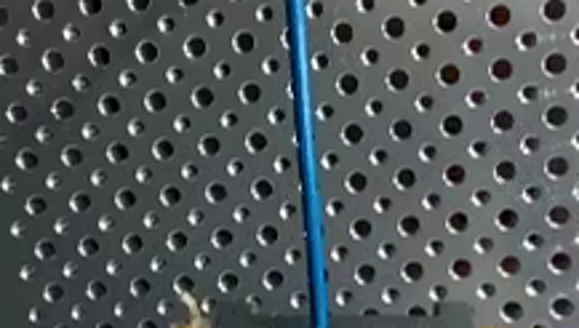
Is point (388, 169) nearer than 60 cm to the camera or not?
Yes.
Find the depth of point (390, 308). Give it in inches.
13.3 in.
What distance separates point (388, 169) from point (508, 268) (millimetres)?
66 mm.
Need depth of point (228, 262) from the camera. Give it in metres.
0.346 m.
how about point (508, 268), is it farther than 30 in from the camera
No.
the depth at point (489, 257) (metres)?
0.327 m.
